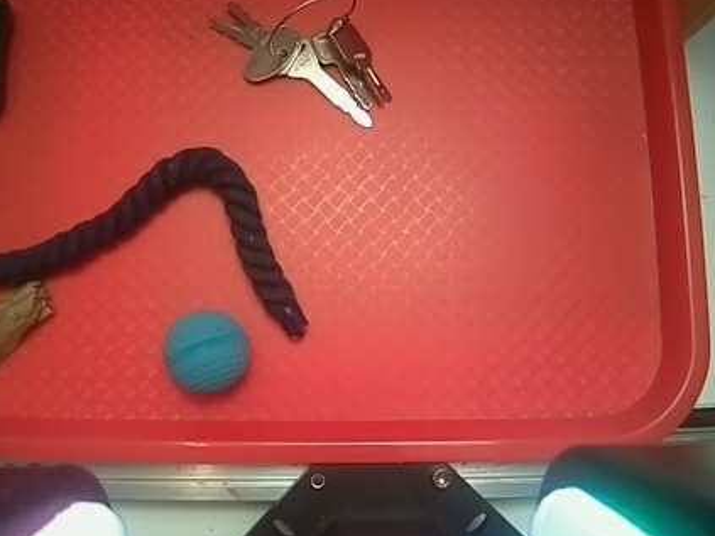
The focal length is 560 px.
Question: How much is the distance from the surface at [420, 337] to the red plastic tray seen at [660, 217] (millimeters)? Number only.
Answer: 143

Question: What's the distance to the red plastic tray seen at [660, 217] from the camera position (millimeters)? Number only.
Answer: 302

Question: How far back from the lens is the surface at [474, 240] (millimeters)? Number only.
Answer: 296

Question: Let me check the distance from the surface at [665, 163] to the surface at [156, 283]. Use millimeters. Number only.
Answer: 275

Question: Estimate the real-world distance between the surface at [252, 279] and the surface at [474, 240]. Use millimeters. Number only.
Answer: 116

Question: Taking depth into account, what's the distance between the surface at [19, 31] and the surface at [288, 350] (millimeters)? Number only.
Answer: 239

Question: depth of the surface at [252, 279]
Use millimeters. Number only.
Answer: 281

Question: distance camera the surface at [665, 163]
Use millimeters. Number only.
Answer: 301

